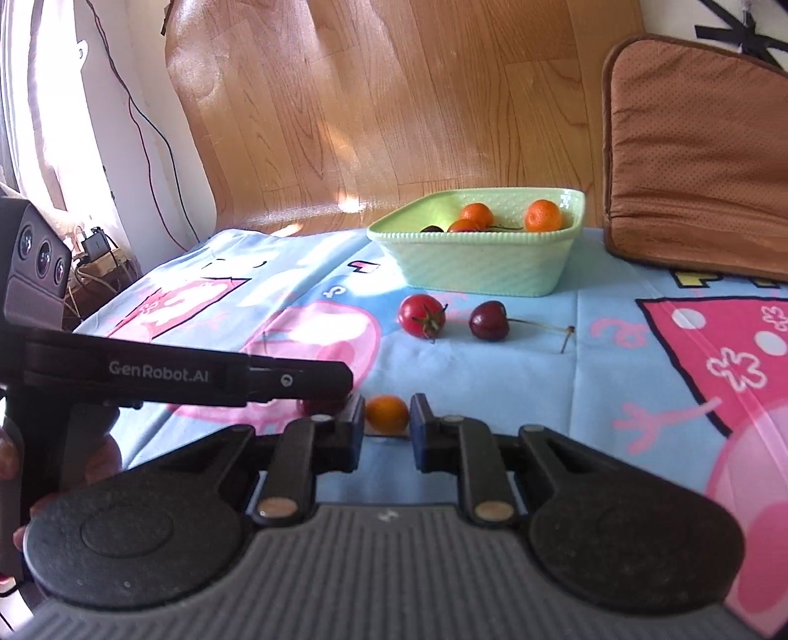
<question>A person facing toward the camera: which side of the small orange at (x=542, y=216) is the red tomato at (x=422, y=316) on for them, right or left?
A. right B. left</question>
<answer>A</answer>
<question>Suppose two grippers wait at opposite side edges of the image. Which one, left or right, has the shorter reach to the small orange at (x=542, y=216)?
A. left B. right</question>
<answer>B</answer>
